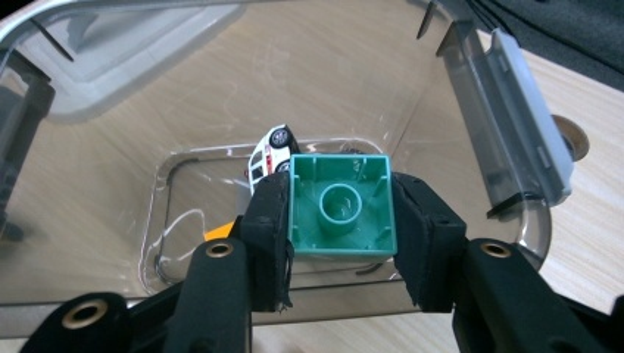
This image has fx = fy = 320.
Measured in 3D, the distance from the point at 462,52 to the point at 421,199 is 10.6 centimetres.
Of the pair the point at 610,231 and the point at 462,52, the one farther out is the point at 610,231.
From the viewpoint of this photo, the point at 108,172 is 27.3 centimetres away.
Of the point at 193,90 and the point at 476,150, the one in front from the camera's view is the point at 476,150.
Between the point at 552,255 and the point at 421,199, the one lying at greater depth is the point at 552,255.
